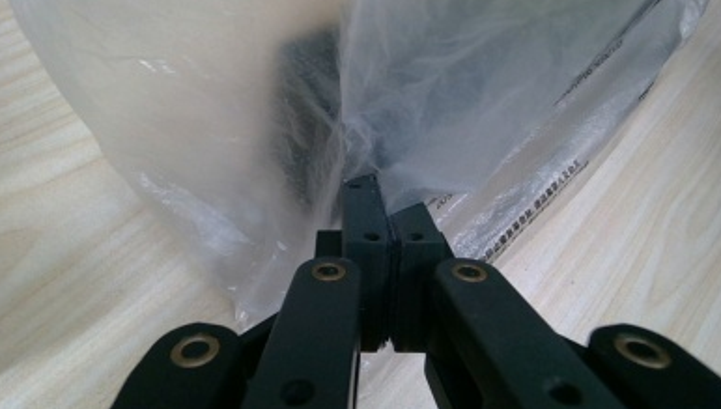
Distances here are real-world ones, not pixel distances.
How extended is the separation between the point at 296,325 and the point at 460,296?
28 millimetres

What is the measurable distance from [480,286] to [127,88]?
0.143 m

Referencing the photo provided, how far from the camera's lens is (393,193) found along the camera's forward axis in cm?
11.1

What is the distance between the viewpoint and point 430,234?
0.283 feet

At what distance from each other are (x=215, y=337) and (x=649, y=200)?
217 millimetres

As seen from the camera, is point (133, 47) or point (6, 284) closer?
point (6, 284)

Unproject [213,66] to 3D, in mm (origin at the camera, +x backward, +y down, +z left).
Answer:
(-161, -55, 59)

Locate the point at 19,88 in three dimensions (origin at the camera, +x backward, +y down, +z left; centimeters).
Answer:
(-14.0, -4.1, 12.2)

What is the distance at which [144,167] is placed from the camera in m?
0.136

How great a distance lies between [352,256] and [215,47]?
123mm

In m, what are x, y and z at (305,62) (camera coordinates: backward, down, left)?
(-0.155, -0.054, 0.021)

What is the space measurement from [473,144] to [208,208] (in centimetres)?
9.6

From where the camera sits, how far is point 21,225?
0.405 ft

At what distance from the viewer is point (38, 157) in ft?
0.436

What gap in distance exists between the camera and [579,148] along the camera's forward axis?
172 mm

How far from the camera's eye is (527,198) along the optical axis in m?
0.158

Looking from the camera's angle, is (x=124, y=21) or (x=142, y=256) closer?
(x=142, y=256)

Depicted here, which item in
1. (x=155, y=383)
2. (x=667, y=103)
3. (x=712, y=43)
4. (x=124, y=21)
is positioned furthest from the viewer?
(x=712, y=43)

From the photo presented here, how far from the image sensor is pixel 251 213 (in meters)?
0.140

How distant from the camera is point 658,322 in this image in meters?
0.174

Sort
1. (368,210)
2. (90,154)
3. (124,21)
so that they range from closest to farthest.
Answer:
(368,210) → (90,154) → (124,21)

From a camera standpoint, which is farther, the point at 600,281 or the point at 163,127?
the point at 600,281

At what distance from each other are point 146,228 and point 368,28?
105mm
